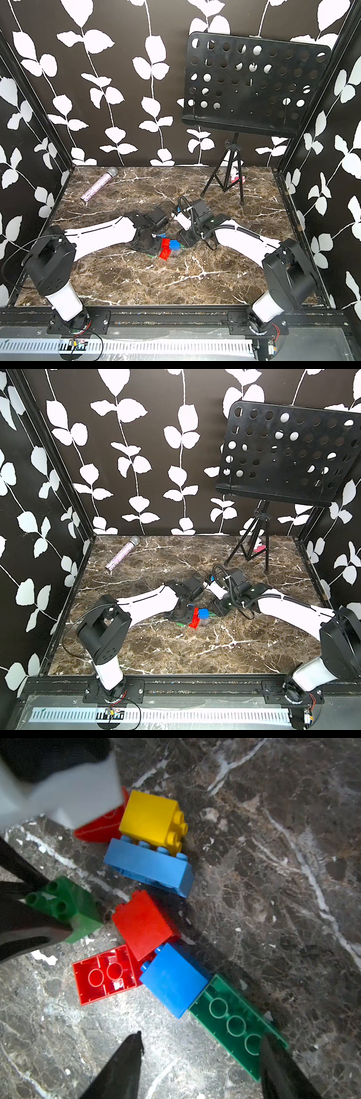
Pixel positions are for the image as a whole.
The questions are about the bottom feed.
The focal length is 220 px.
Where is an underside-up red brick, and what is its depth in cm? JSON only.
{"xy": [107, 977], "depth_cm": 17.1}
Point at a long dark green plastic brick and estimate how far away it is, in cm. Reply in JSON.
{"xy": [232, 1023], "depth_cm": 15.4}
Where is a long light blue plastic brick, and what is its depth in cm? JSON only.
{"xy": [150, 867], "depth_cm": 16.2}
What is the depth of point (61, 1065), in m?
0.189
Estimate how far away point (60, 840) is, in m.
0.212
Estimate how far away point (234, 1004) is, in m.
0.156
